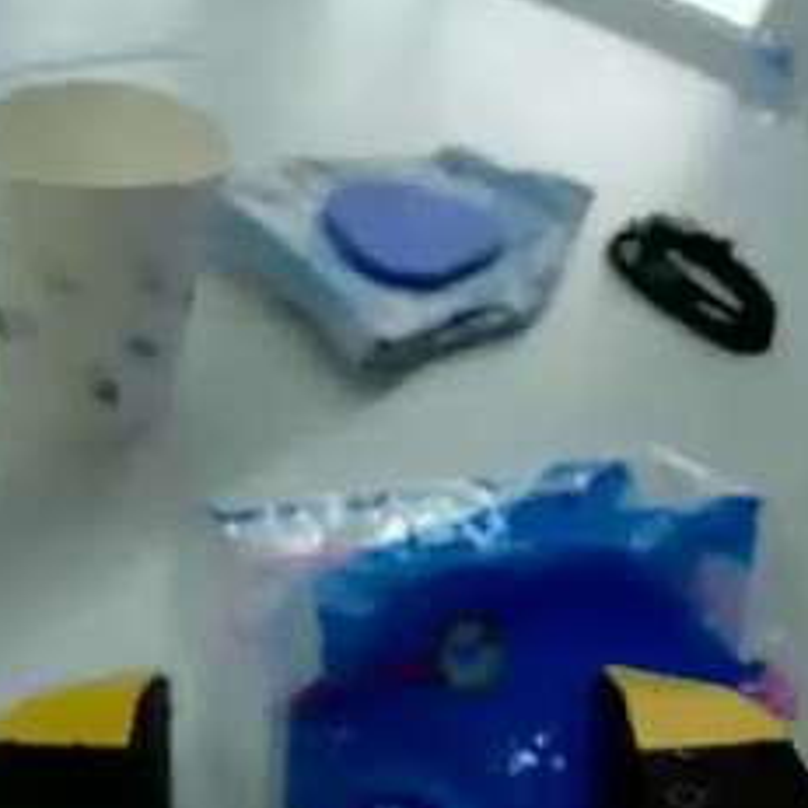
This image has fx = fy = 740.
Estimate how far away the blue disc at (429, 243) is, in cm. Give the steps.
Physical size ≈ 7.6 cm
Endpoints: (323, 208), (489, 263)
Size in pixels = sqrt((489 - 323)^2 + (263 - 208)^2) = 175 px
Distance = focal length * physical size / size in pixels = 740 * 7.6 / 175 = 32.1 cm
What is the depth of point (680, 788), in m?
0.08
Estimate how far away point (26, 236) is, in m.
0.15
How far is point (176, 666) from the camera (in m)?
0.15
